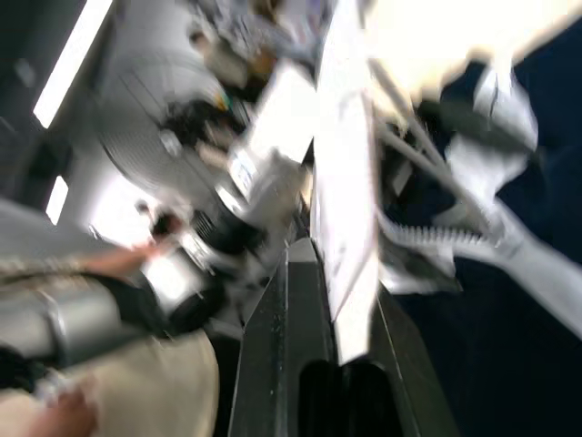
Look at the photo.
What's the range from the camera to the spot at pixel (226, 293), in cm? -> 32.7 cm.
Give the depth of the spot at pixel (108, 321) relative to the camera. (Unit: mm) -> 280 mm.
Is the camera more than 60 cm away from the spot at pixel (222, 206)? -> No.
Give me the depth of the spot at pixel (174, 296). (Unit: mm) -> 295 mm.
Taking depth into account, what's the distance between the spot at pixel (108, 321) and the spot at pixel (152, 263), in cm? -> 5.7 cm.
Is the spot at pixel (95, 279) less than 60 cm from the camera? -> Yes.
